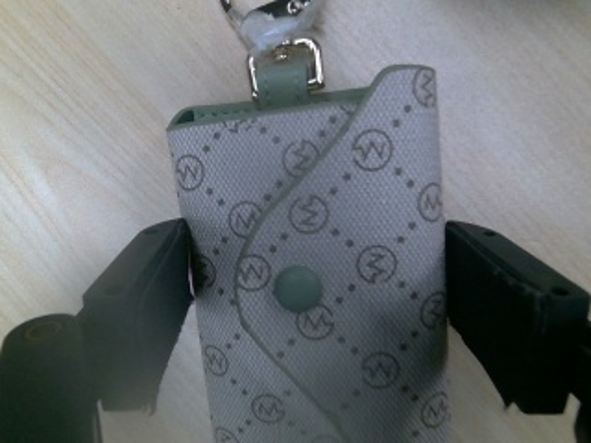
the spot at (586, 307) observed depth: 6.2 centimetres.
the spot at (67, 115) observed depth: 11.6 centimetres.
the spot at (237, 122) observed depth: 9.1 centimetres.
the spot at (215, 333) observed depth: 10.1 centimetres.
